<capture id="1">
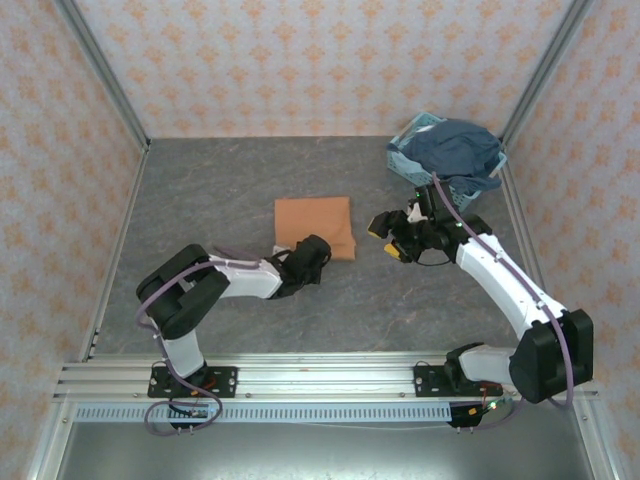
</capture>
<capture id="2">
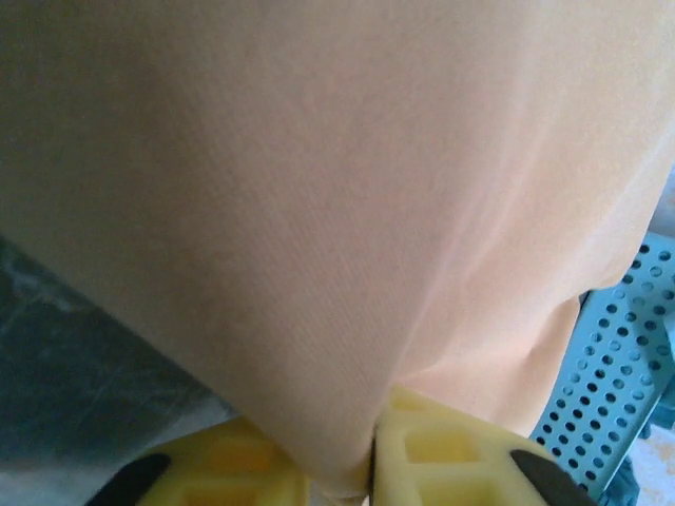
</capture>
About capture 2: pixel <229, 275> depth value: 5.8 cm
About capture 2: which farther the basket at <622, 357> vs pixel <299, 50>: the basket at <622, 357>
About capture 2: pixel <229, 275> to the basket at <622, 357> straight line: 42.1 cm
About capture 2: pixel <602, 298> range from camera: 37.9 cm
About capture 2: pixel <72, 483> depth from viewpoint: 7.1 cm
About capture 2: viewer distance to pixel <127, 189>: 5.2 cm
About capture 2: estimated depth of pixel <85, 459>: 7.1 cm
